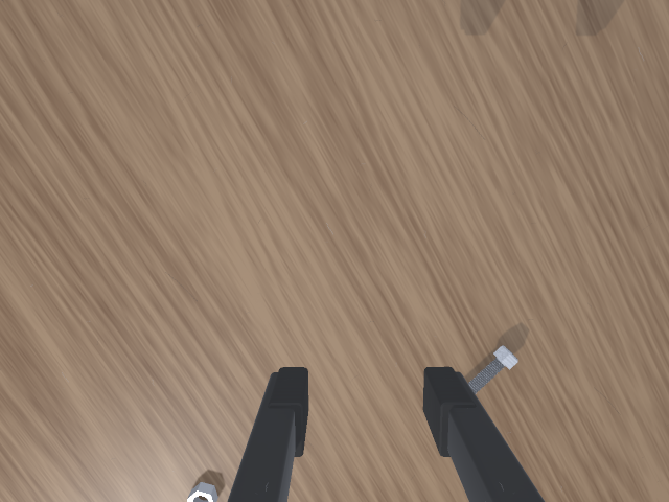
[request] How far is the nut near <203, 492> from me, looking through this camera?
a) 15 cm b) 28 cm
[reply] b
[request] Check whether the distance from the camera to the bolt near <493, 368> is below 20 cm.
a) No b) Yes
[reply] a
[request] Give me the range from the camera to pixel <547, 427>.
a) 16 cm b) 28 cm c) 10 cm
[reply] b
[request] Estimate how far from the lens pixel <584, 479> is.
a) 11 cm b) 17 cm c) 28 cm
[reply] c
